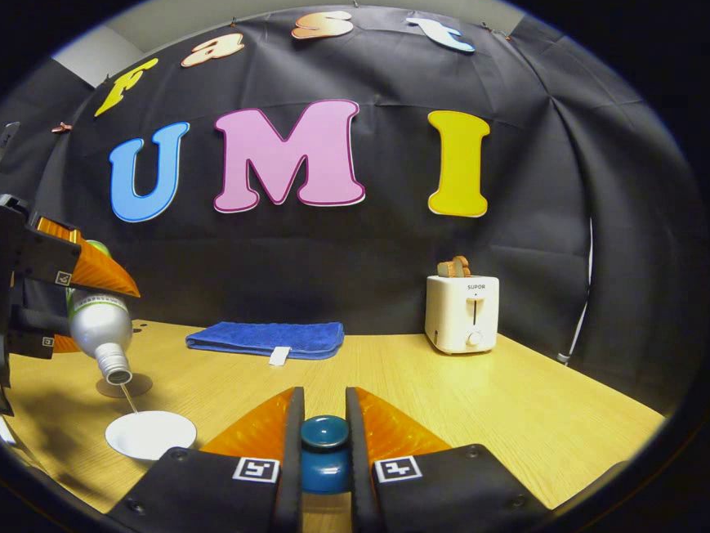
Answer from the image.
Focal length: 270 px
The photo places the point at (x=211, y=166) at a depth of 0.589m.
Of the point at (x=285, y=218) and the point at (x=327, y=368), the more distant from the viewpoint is the point at (x=285, y=218).
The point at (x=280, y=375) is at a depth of 0.402m.
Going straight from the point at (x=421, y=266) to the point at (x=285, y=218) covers 0.368m.
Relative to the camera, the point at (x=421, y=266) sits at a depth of 0.656m.
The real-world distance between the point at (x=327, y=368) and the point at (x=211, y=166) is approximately 0.644m.
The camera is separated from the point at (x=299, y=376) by 0.401m.
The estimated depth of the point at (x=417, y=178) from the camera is 0.601m.
